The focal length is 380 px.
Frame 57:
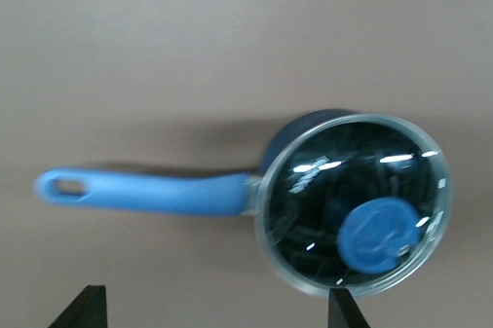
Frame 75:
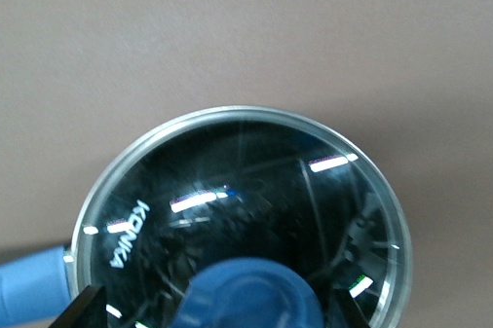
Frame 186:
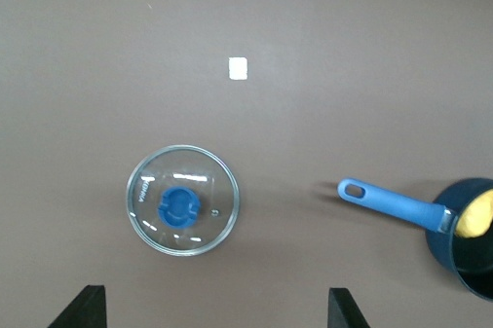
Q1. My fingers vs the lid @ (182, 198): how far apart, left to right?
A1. left: 7.6 cm

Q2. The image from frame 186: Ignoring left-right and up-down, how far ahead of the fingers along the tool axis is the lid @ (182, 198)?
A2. 37.1 cm

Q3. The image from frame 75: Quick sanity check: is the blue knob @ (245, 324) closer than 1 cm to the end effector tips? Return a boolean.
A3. false

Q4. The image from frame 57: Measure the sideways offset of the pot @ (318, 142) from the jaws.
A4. right: 7.3 cm

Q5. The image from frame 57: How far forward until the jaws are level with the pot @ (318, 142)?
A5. 15.1 cm

